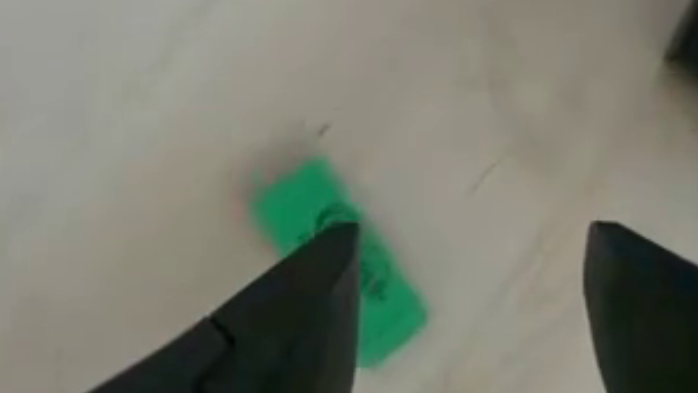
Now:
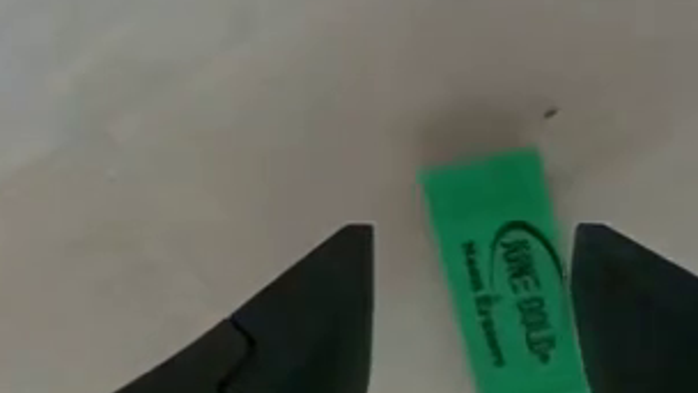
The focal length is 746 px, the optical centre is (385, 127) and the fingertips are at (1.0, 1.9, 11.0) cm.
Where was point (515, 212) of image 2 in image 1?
[324, 200]
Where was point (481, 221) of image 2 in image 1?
[303, 216]
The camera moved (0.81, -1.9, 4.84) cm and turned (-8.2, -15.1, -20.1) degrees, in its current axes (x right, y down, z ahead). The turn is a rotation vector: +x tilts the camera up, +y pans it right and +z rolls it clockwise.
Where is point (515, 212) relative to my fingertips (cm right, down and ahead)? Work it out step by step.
In image 1: (324, 200)
Lens distortion: small
Corrected for the turn = (324, 200) rotated by (8.2, 15.1, 20.1) degrees = (515, 104)
Parallax in y = 104 - 212 = -108 px
Pixels from centre = 104 - 127 = -23 px
Depth = (focal length * move down - pixels from centre * move ahead) / parallax = (746 * (-1.9) - (-23) * 4.84) / (-108) = (-1417.4 - (-111.32)) / (-108) = -1306.08 / (-108) = 12.1 cm
Right of the camera = (x - centre x) * depth / focal length = (515 - 385) * 12.1 / 746 = 2.1 cm
Down from the camera = (y - centre y) * depth / focal length = (212 - 127) * 12.1 / 746 = 1.4 cm
Offset = (right, down, depth) - fingertips = (2.1, 1.4, 12.1) - (1.0, 1.9, 11.0) = (1.1, -0.5, 1.1) cm
If I closed now, would that point be between the fingertips? maybe
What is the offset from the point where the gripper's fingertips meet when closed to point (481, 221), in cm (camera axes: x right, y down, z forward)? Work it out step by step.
In image 1: (303, 216)
Lens distortion: small
Corrected for the turn = (303, 216) rotated by (8.2, 15.1, 20.1) degrees = (490, 111)
Parallax in y = 111 - 221 = -110 px
Pixels from centre = 111 - 127 = -16 px
Depth = (focal length * move down - pixels from centre * move ahead) / parallax = (746 * (-1.9) - (-16) * 4.84) / (-110) = (-1417.4 - (-77.44)) / (-110) = -1339.96 / (-110) = 12.2 cm
Right of the camera = (x - centre x) * depth / focal length = (481 - 385) * 12.2 / 746 = 1.6 cm
Down from the camera = (y - centre y) * depth / focal length = (221 - 127) * 12.2 / 746 = 1.5 cm
Offset = (right, down, depth) - fingertips = (1.6, 1.5, 12.2) - (1.0, 1.9, 11.0) = (0.6, -0.4, 1.2) cm
If I closed now, would that point be between the fingertips? maybe
